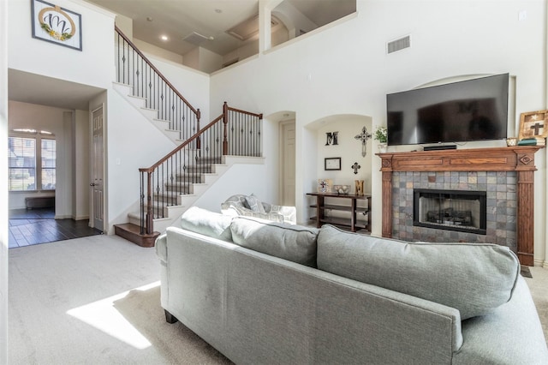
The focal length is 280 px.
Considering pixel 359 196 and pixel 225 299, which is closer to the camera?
pixel 225 299

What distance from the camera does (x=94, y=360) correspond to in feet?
5.51

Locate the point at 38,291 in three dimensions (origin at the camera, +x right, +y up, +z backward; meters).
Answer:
(-2.23, -1.03, -2.63)

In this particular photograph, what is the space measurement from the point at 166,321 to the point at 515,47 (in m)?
4.86

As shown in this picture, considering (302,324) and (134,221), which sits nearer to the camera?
(302,324)

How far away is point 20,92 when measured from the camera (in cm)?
506

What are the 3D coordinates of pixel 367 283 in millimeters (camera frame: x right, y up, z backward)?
(369, -396, -1096)

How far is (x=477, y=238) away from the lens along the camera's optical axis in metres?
3.68

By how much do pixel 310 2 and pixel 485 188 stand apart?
5.48 metres

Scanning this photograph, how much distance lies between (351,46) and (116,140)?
15.1 ft

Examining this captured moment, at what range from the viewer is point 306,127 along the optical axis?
5707mm

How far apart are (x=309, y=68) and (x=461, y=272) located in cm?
528

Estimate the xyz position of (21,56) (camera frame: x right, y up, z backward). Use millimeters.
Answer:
(-3692, 1849, -4074)

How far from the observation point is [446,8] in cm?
391

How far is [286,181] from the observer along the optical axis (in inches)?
266

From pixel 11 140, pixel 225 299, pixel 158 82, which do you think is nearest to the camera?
pixel 225 299

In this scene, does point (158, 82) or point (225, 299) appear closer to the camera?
point (225, 299)

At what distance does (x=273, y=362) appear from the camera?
1.32 metres

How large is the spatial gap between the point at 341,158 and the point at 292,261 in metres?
4.66

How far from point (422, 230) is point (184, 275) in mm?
3597

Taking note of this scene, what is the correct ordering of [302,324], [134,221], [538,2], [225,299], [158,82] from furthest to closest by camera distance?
1. [158,82]
2. [134,221]
3. [538,2]
4. [225,299]
5. [302,324]

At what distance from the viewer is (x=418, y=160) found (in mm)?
4035

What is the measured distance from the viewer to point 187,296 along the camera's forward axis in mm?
1836
